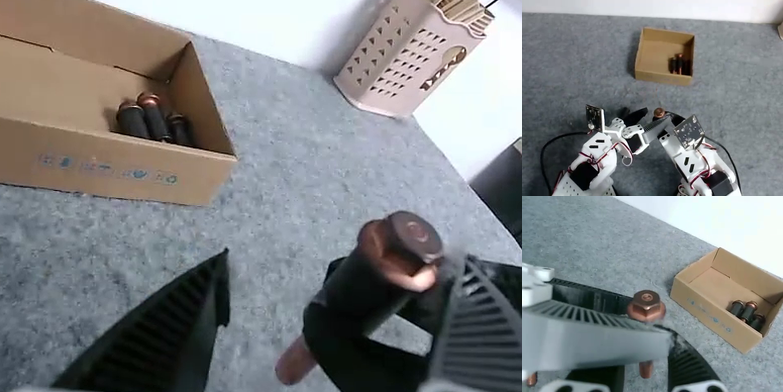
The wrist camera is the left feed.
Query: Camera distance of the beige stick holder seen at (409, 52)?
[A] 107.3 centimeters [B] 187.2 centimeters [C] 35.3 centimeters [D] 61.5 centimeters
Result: [D]
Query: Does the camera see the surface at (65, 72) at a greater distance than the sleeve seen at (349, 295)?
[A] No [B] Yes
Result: [B]
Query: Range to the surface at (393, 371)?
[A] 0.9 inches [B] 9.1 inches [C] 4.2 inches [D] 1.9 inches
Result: [C]
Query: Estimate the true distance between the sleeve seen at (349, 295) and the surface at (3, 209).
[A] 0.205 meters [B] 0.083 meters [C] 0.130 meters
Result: [A]
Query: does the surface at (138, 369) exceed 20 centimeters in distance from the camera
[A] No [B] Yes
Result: [A]
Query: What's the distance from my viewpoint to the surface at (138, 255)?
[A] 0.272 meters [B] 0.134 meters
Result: [A]
